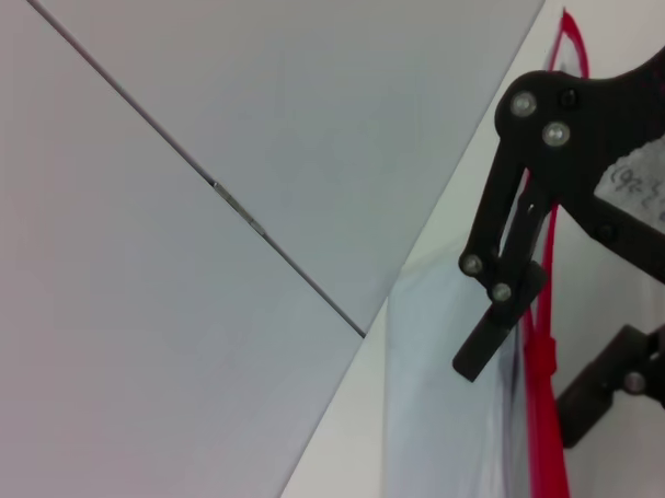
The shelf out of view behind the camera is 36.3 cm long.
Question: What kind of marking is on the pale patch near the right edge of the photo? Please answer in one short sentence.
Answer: It has dark marks that look like handwriting.

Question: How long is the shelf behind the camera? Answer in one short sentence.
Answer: The shelf is 36.3 cm long.

Question: Depth check: which is nearer the camera, the spot at (105, 29) or the zipper at pixel (551, 256)?
Answer: The spot at (105, 29)

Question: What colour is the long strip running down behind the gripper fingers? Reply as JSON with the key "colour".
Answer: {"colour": "red"}

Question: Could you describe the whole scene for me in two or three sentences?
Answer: A jointed gripper reaches in from the right, in front of a pale, translucent item with a bright strip along it. The left side is filled by smooth, plain panels divided by a thin diagonal seam. A cream-coloured surface shows between the panels and the item.

Question: Less than 90 cm from the camera: is that where the red document bag at pixel (440, 409) is? Write 1 for yes and 0 for no.
Answer: 1

Question: Not the pixel distance, the real one: how far is the zipper at pixel (551, 256) from the red document bag at pixel (440, 409)? A rough figure will do.
Answer: 12 cm

